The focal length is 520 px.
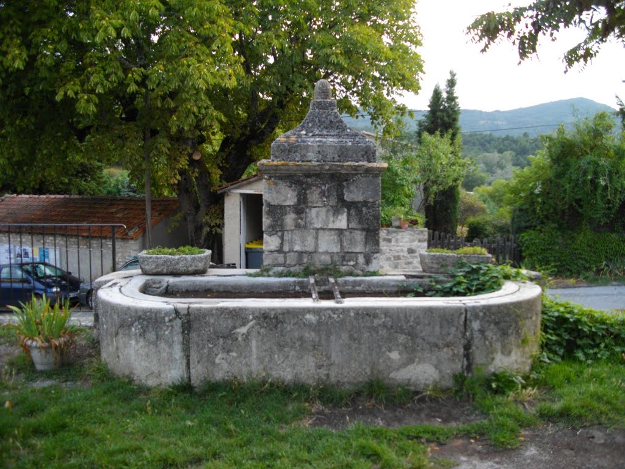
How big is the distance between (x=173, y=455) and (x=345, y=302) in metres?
1.76

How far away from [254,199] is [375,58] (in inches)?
191

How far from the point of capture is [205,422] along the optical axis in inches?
147

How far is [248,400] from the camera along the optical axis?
158 inches

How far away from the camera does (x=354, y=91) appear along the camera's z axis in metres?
13.7

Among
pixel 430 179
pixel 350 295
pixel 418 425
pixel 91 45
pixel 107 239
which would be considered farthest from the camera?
pixel 430 179

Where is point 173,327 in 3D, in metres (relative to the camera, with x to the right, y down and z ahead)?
(-1.11, 0.75, 4.20)

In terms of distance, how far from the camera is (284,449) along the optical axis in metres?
3.36

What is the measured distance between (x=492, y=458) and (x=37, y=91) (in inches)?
446

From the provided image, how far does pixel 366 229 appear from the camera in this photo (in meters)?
5.60

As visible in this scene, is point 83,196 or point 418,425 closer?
point 418,425

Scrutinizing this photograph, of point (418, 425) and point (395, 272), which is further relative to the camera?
point (395, 272)

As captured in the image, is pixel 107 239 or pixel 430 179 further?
pixel 430 179

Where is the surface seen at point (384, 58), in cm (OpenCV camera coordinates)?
(172, -422, 1256)

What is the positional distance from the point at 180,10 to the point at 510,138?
41.6m

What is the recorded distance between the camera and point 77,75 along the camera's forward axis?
10539mm

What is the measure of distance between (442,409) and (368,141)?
2.87 metres

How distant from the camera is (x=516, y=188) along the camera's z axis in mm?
16250

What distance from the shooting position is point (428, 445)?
3.52 metres

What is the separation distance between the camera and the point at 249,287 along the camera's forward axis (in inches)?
216

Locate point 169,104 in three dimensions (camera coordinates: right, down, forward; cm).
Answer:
(-302, -275, 1108)

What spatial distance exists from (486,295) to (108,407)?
3.22 m

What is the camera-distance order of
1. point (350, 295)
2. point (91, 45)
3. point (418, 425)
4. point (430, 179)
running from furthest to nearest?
1. point (430, 179)
2. point (91, 45)
3. point (350, 295)
4. point (418, 425)
